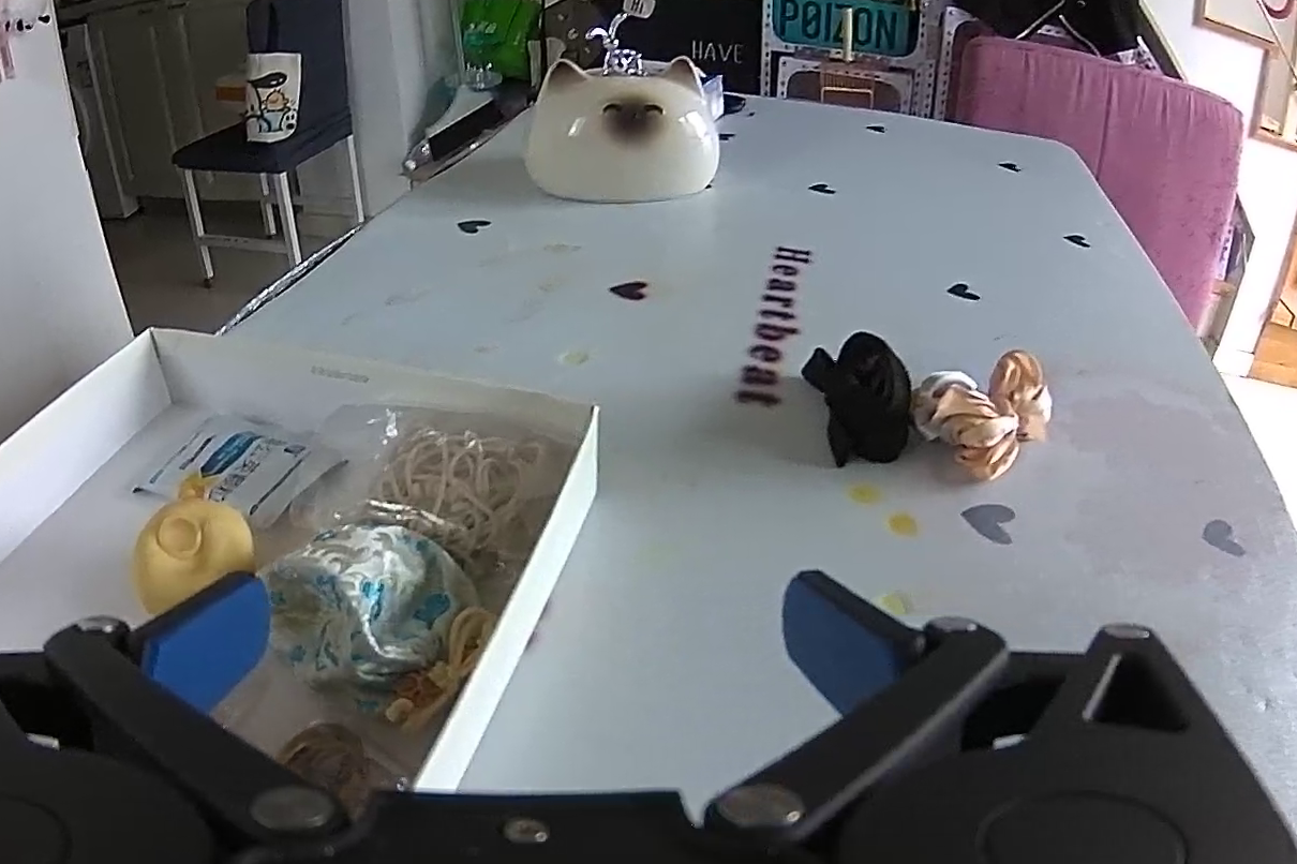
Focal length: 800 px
comparing the black scrunchie near (863, 399) and the white cat-shaped dome, the one that's actually smaller is the black scrunchie.
Left/right direction to push the black scrunchie near (863, 399) to the white cat-shaped dome: left.
In distance from the camera, the white cat-shaped dome compared with the black scrunchie near (863, 399) is farther.
The way the beige scrunchie near (984, 413) must go, vertically in the frame, to land at the white cat-shaped dome is up.
Which way the beige scrunchie near (984, 413) moves to reach the white cat-shaped dome, left or right in the image: left.
